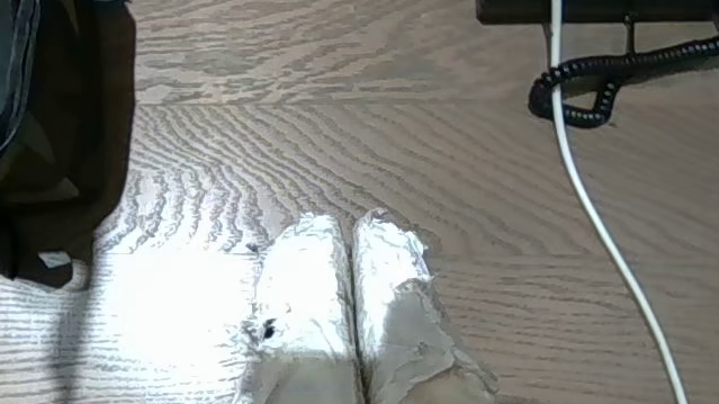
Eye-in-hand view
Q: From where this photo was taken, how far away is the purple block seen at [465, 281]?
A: no purple block in view
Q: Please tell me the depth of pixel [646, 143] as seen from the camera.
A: about 66.7 centimetres
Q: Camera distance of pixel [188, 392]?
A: about 60.1 centimetres
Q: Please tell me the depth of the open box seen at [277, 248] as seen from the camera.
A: not in view
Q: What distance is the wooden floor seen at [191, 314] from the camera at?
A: about 61.4 centimetres
